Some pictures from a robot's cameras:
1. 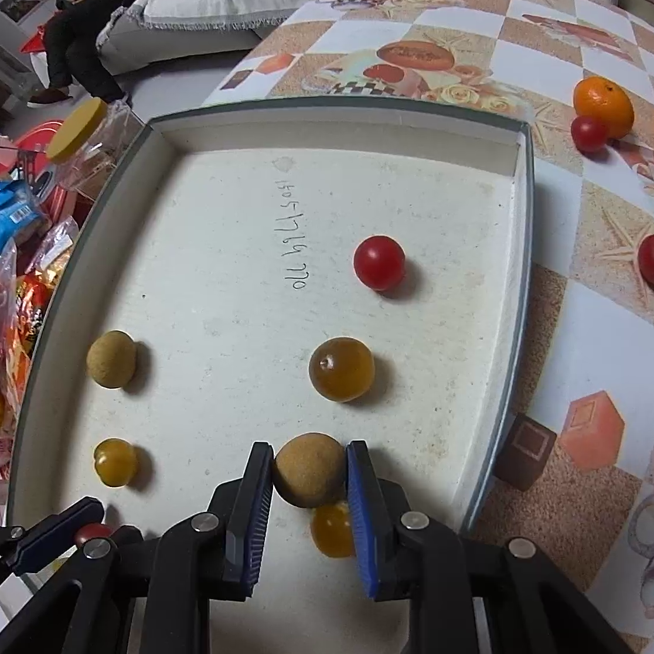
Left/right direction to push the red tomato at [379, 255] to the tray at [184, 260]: left.
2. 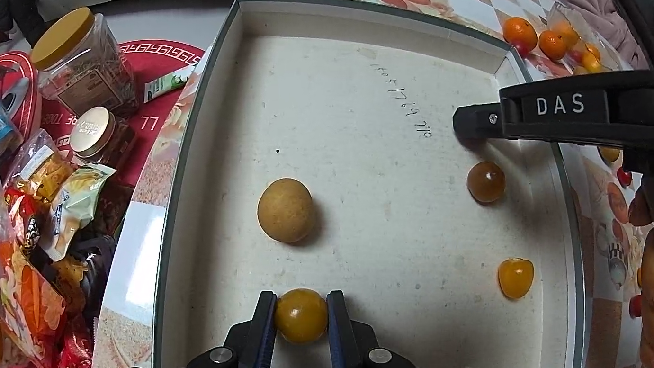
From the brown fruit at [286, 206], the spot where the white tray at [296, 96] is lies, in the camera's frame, 3mm right, 67mm up and 42mm forward.
